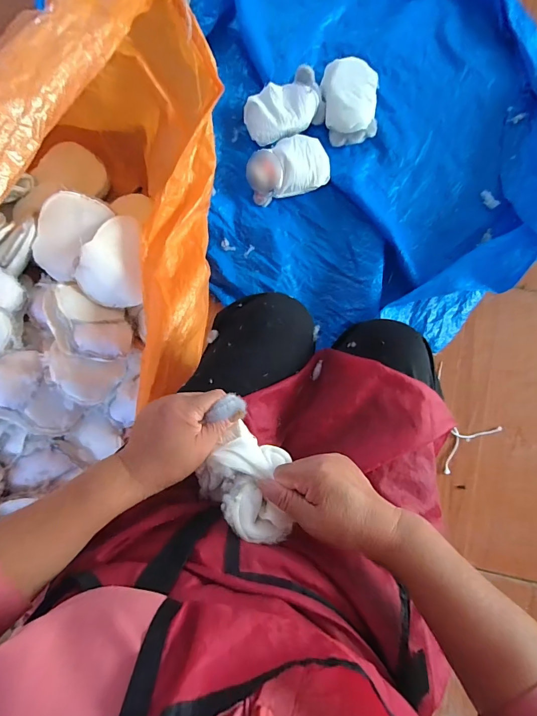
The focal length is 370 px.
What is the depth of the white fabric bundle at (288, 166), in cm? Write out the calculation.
Opposite edges: (248, 181), (328, 155)
Physical span ~ 19.4 cm
Apparent span = sqrt((328 - 248)**2 + (181 - 155)**2) = 84 px
Depth = focal length * physical span / apparent span = 370 * 19.4 / 84 = 85.5 cm
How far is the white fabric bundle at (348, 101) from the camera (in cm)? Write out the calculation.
Opposite edges: (349, 56), (348, 145)
Physical span ~ 20.6 cm
Apparent span = sqrt((349 - 348)**2 + (145 - 56)**2) = 89 px
Depth = focal length * physical span / apparent span = 370 * 20.6 / 89 = 85.6 cm
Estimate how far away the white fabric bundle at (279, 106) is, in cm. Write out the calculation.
Opposite edges: (244, 125), (320, 89)
Physical span ~ 19.4 cm
Apparent span = sqrt((320 - 244)**2 + (125 - 89)**2) = 84 px
Depth = focal length * physical span / apparent span = 370 * 19.4 / 84 = 85.5 cm
